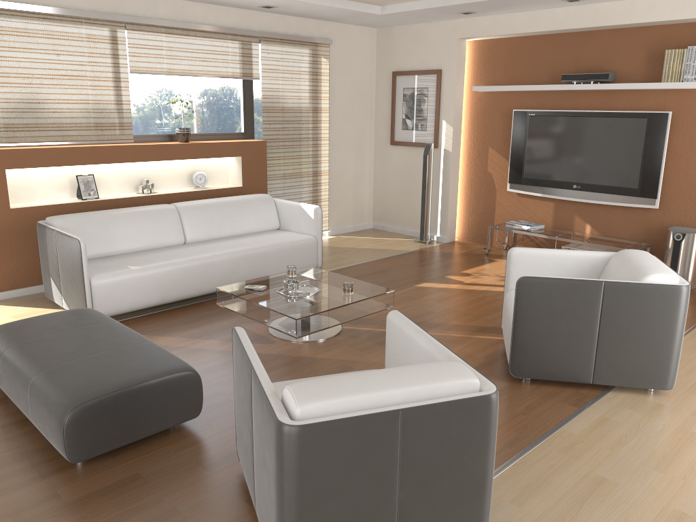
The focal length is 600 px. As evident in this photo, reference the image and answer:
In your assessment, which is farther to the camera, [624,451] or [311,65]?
[311,65]

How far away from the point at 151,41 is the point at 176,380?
3810 millimetres

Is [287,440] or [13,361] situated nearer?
[287,440]

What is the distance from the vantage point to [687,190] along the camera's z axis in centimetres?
549

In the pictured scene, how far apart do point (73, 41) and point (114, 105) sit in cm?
60

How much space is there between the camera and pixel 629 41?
18.5ft

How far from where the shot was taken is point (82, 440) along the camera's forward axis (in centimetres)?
258

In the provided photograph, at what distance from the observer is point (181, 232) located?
208 inches

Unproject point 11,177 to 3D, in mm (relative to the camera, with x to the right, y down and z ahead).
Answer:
(-2816, -698, 5050)

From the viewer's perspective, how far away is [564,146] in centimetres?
615

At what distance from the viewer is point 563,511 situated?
241cm

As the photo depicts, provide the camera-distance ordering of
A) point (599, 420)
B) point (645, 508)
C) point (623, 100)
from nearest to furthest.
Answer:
1. point (645, 508)
2. point (599, 420)
3. point (623, 100)

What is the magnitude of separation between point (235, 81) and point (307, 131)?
3.23 feet

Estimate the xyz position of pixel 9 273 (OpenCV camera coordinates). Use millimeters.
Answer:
(-2777, 103, 4940)

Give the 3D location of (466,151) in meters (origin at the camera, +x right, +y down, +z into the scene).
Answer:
(1.40, -1.30, 7.11)

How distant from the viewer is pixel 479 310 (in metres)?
4.79

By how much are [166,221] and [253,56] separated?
2.17 metres

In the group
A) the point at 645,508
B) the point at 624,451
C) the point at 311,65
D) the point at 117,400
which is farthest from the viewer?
the point at 311,65

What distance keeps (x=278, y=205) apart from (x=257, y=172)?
2.25ft

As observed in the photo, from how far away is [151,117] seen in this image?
19.4 feet

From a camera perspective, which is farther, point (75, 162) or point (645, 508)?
point (75, 162)

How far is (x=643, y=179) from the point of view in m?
5.66

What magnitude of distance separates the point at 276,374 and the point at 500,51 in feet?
15.4
